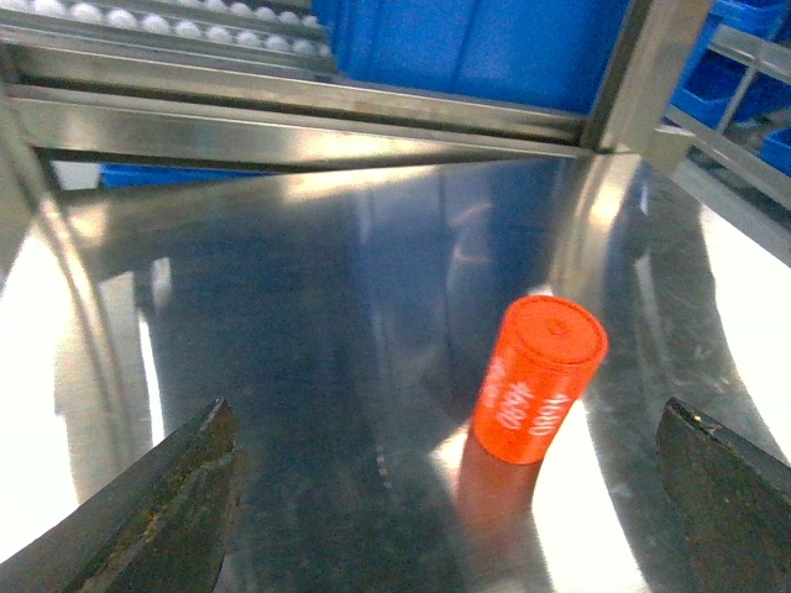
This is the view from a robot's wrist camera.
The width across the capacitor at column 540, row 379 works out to 4.4 cm.
